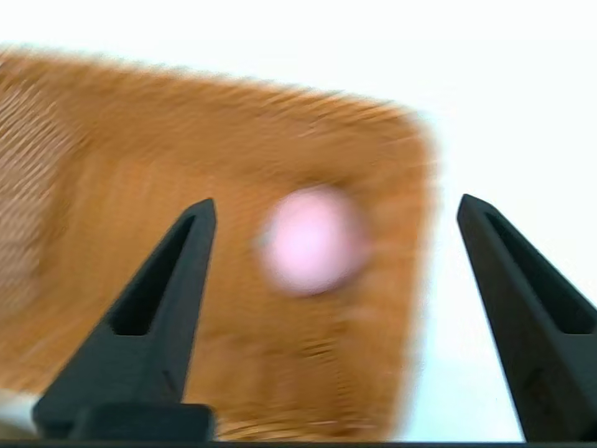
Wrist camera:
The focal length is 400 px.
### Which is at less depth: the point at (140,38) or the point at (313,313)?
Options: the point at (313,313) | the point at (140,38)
the point at (313,313)

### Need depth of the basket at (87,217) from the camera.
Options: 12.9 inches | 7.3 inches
12.9 inches

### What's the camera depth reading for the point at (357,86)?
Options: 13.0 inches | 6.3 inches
13.0 inches

